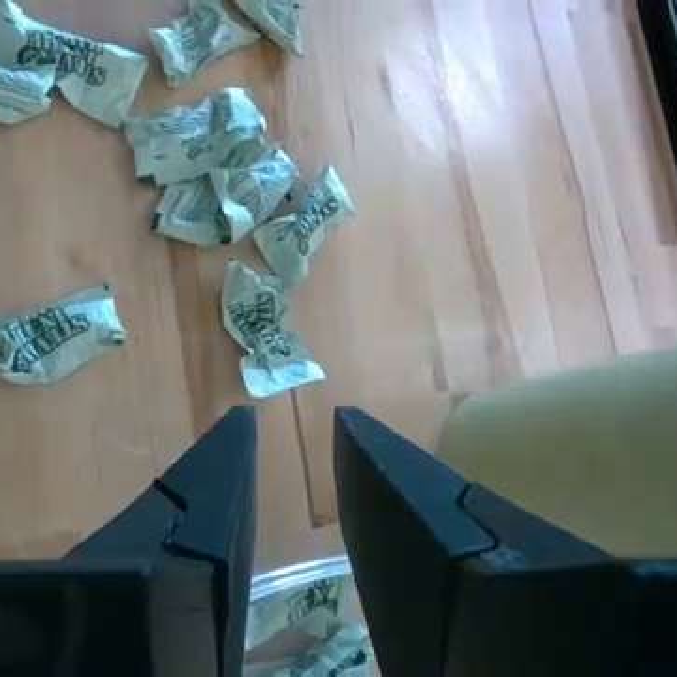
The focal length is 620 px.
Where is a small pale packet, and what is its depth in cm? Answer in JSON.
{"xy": [47, 341], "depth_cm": 19.2}
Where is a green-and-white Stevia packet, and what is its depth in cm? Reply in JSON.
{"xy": [281, 367], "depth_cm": 23.0}
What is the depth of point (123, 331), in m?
0.203
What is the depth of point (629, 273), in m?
0.379
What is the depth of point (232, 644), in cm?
7.0
